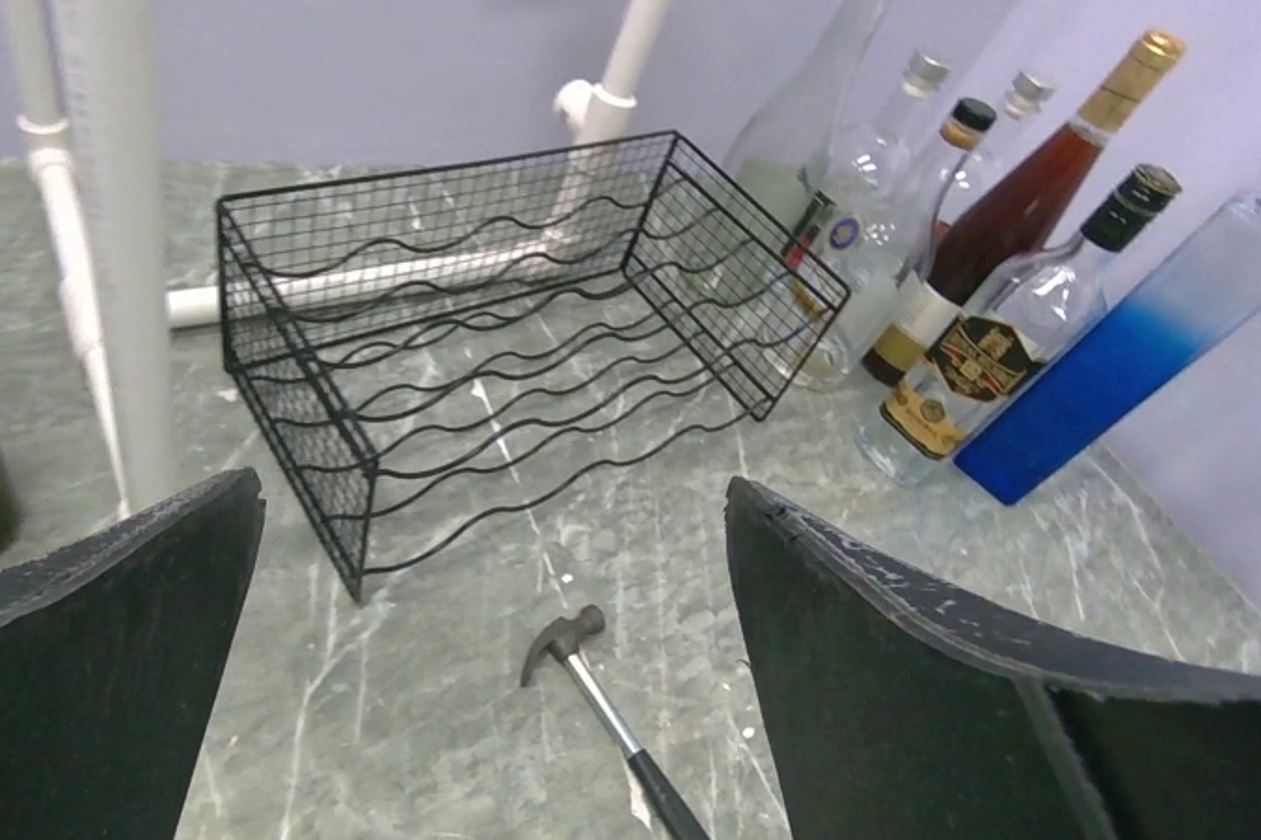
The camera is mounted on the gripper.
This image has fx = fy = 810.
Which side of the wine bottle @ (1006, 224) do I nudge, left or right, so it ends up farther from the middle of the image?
left
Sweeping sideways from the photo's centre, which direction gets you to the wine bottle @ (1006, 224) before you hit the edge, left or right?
right
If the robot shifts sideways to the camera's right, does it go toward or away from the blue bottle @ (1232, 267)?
toward
